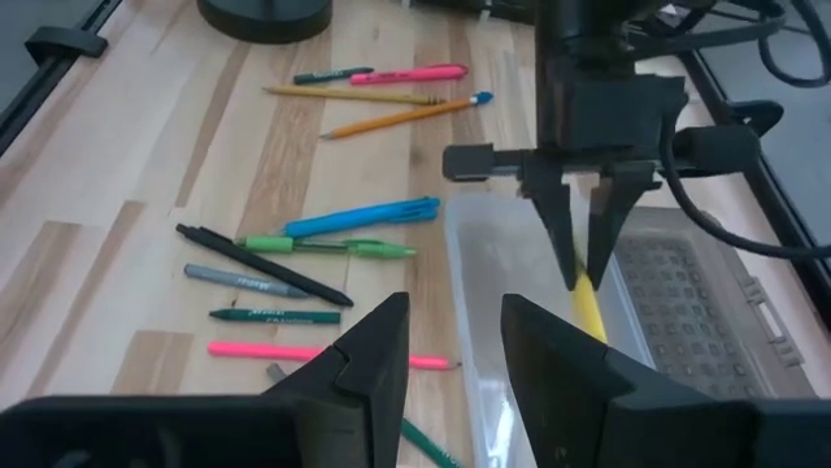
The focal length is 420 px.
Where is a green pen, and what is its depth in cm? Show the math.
Position in the image: (365, 247)
Edge pixels: (236, 242), (414, 250)
Size in pixels = sqrt((414 - 236)^2 + (250 - 242)^2) = 178 px
True size: about 13.7 cm
Depth = focal length * true size / size in pixels = 420 * 13.7 / 178 = 32.3 cm
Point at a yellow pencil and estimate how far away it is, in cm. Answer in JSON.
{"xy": [481, 98], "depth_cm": 46.9}
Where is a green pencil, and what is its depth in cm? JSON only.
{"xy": [269, 316], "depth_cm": 29.5}
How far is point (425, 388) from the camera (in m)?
0.29
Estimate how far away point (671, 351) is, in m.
0.34
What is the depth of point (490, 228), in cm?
36.4
